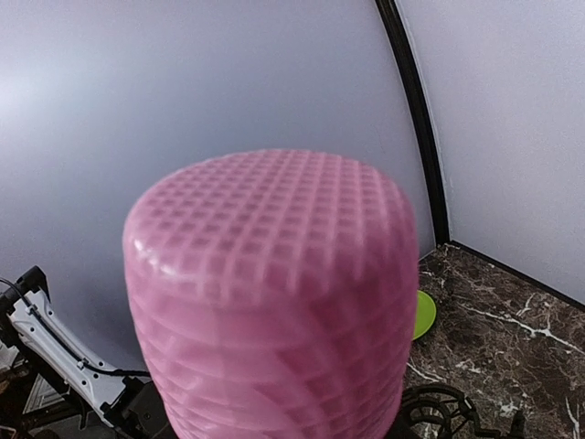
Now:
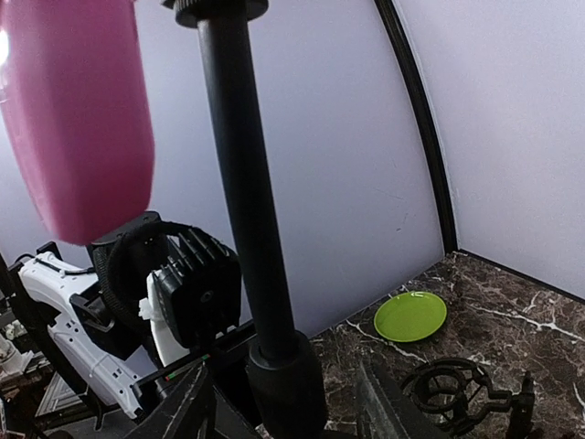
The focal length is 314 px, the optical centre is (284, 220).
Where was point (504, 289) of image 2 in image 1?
[497, 288]
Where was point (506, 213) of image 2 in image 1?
[503, 208]
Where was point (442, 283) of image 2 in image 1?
[433, 279]
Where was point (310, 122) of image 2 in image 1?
[291, 106]
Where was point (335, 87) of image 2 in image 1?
[320, 68]
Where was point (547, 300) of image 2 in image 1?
[543, 303]
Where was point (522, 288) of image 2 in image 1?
[516, 288]
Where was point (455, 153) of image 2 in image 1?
[450, 140]
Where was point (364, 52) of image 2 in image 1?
[352, 30]
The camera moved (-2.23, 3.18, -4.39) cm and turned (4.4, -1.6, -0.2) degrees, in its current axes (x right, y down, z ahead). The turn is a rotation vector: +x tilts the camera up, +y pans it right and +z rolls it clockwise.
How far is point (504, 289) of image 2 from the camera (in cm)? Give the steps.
Match in image 1: (497, 288)
Lens distortion: too large to triangulate
Estimated depth ≈ 53.3 cm
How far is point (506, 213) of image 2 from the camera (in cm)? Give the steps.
Match in image 1: (503, 208)
Lens distortion: too large to triangulate
Estimated depth ≈ 55.9 cm
